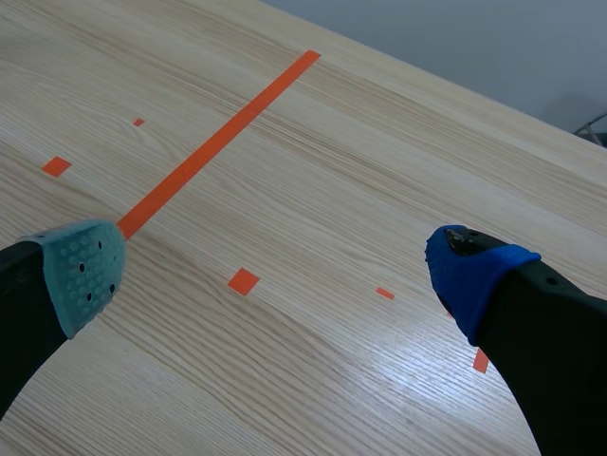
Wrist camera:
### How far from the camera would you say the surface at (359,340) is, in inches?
11.6 in

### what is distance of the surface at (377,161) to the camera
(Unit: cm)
39.8 cm

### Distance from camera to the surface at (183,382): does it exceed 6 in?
Yes

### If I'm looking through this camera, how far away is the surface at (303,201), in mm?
359 mm

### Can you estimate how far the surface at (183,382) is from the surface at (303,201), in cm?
18.6 cm

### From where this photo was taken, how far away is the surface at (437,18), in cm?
98.3 cm

